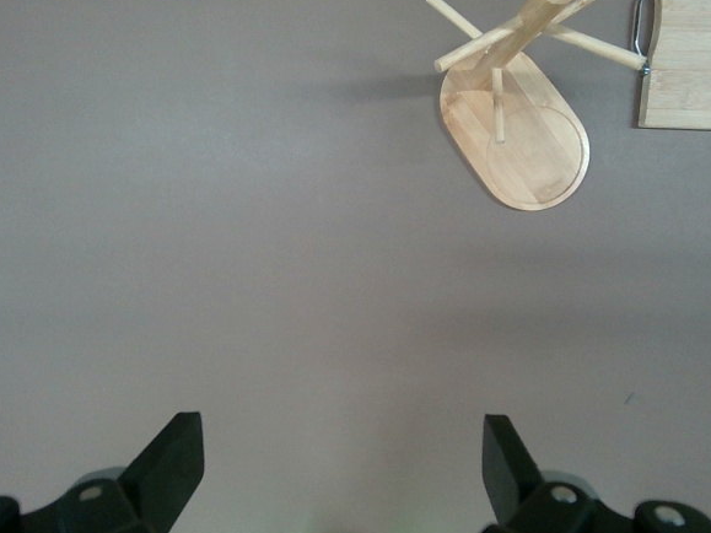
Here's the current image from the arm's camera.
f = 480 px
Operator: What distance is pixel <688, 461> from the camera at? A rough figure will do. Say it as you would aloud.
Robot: Sixty-five centimetres.
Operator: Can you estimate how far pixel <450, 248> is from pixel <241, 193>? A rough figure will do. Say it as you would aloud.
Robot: Twenty-eight centimetres.
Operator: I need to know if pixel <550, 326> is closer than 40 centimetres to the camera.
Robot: No.
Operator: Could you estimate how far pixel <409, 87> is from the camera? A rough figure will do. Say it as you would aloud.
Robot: Fifty-nine centimetres.
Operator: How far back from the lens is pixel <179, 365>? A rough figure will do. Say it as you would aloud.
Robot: Sixty-seven centimetres.
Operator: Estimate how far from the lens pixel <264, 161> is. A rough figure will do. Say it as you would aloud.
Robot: Sixty-one centimetres.
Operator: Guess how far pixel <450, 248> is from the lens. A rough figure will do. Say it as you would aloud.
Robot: Sixty-two centimetres.
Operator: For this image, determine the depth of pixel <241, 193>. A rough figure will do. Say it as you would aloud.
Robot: Sixty-two centimetres.
